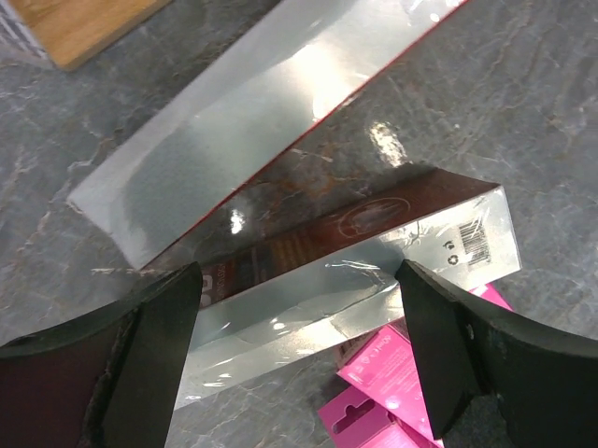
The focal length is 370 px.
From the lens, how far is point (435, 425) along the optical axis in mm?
110

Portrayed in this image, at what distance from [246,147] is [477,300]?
8.9 centimetres

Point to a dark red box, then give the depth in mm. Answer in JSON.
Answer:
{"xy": [374, 243], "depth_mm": 147}

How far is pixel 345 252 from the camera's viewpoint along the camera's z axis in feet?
0.483

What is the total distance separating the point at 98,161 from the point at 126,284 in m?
0.067

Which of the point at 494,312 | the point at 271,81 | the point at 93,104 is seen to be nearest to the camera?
the point at 494,312

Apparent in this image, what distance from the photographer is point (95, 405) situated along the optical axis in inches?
2.89

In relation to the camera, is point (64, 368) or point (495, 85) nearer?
point (64, 368)

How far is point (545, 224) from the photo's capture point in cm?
21.1

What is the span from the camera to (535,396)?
2.46 inches

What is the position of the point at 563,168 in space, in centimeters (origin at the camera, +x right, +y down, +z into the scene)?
(14.6, -3.2, 20.3)

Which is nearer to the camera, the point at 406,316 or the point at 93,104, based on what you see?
the point at 406,316

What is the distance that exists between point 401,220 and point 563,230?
0.128m

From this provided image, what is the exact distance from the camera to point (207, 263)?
0.201m

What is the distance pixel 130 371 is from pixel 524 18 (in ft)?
0.748

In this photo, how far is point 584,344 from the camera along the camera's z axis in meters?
0.067

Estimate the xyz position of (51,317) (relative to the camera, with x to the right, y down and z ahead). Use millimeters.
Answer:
(-141, 52, 203)

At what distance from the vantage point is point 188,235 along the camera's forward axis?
0.646 feet
